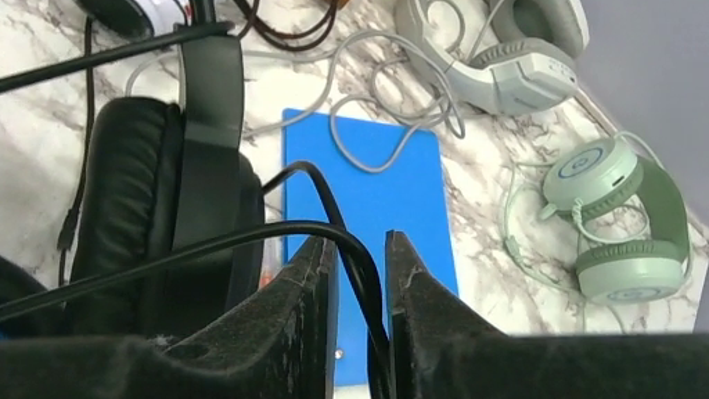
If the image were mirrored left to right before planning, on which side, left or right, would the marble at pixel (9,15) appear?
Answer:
Right
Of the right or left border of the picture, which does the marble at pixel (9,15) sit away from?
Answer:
Right
